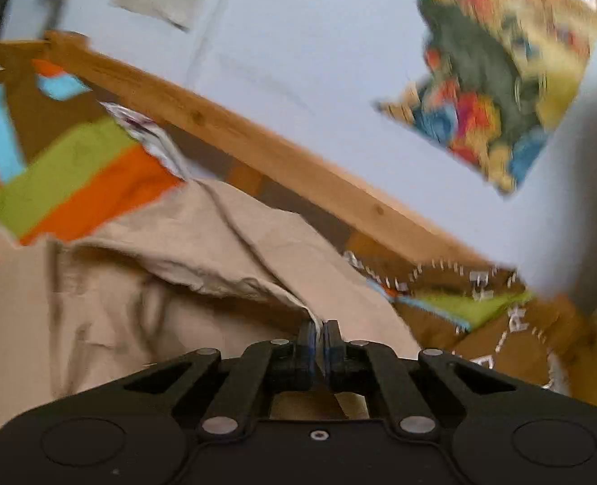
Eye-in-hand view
How much is the distance from the spot at x=153, y=57 to the spot at x=371, y=30 (centimetres)? Answer: 38.2
Report the depth value at the spot at x=547, y=93. [centimetres] Answer: 32.9
What's the depth of the spot at x=182, y=143 in this frame (centimetres)? Answer: 46.6
is the spot at x=474, y=460 behind the spot at x=153, y=57 depth-wise Answer: no
The spot at x=469, y=241 is how far from the camera (centimetres)? Answer: 44.4
What is the depth value of the spot at x=371, y=30 (centimetres)? Answer: 38.7
